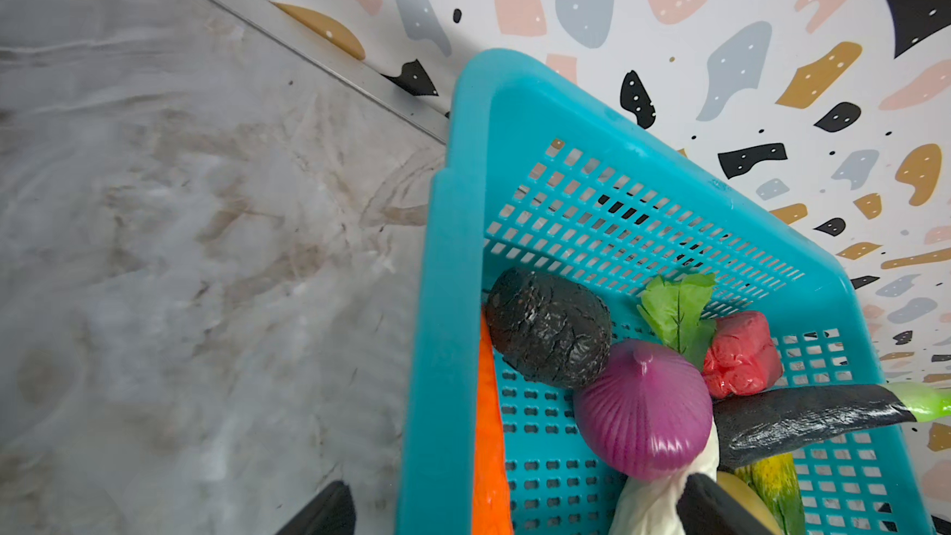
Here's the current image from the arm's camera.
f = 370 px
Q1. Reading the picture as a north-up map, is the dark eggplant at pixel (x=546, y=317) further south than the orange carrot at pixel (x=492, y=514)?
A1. no

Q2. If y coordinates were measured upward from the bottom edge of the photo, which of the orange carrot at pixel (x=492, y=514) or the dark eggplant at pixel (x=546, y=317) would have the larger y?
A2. the dark eggplant

